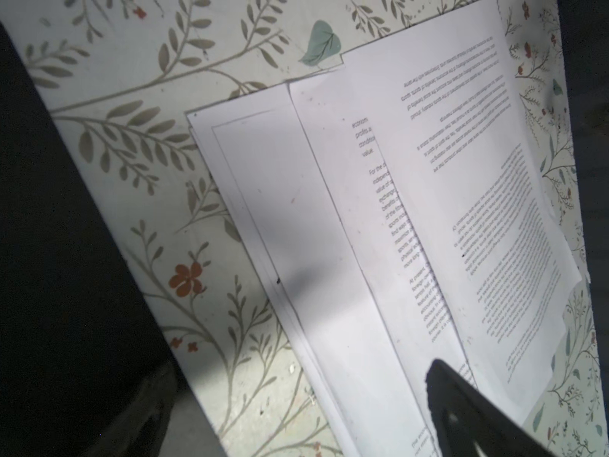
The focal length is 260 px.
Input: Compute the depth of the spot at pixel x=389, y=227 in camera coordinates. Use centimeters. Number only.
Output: 16.1
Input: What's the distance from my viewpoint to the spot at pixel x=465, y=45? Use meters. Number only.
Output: 0.212
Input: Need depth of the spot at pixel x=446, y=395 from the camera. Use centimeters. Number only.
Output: 8.3
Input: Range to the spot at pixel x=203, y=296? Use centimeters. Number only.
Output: 10.5
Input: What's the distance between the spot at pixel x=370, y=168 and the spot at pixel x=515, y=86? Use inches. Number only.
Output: 8.7
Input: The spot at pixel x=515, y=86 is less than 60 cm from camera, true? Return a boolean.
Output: True
